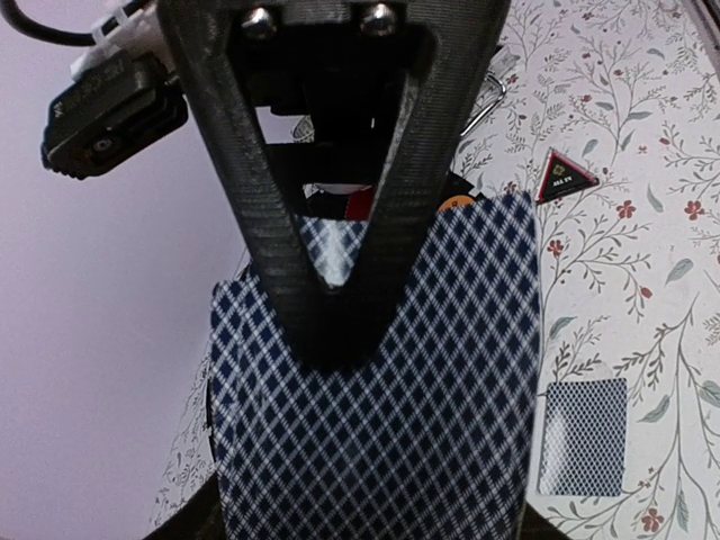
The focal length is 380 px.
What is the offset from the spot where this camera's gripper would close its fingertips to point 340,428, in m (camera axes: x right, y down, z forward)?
(-0.003, -0.023, -0.031)

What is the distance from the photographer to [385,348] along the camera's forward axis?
0.067 metres

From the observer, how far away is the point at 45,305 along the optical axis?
16.63 inches

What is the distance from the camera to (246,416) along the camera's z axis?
6.3cm

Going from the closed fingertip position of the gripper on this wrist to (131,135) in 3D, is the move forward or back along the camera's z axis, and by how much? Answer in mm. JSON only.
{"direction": "forward", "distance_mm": 24}

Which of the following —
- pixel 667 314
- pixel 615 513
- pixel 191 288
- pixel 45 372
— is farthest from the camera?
pixel 191 288

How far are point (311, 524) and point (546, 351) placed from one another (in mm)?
266

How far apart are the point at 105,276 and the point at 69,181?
6.00 inches

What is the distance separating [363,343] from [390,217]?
2.3cm

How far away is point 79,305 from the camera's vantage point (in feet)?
1.509

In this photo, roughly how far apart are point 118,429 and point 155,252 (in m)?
0.293

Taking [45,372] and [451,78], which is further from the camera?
[45,372]

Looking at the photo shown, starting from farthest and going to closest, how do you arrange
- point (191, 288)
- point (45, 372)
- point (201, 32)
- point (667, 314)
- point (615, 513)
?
point (191, 288) > point (45, 372) > point (667, 314) > point (615, 513) > point (201, 32)

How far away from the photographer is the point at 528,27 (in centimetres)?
45.3

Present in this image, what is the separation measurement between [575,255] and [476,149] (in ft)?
0.611

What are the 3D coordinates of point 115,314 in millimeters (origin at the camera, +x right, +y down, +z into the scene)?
(-366, 75, 501)

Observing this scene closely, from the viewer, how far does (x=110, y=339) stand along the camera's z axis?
0.494 m

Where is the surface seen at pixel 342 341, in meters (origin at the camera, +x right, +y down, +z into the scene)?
(-0.003, 0.014, 0.067)

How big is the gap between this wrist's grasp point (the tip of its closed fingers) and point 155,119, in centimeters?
12.9

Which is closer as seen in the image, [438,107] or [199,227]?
[438,107]

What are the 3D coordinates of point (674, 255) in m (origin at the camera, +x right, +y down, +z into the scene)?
(0.248, -0.007, 0.229)

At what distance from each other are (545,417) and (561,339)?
0.206 feet

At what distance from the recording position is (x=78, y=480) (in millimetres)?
429

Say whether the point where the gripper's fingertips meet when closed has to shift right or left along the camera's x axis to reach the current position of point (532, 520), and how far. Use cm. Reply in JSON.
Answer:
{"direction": "right", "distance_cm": 3.3}

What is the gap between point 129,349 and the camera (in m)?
0.515

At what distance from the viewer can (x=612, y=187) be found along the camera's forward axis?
0.288m

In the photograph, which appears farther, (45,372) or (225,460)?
(45,372)
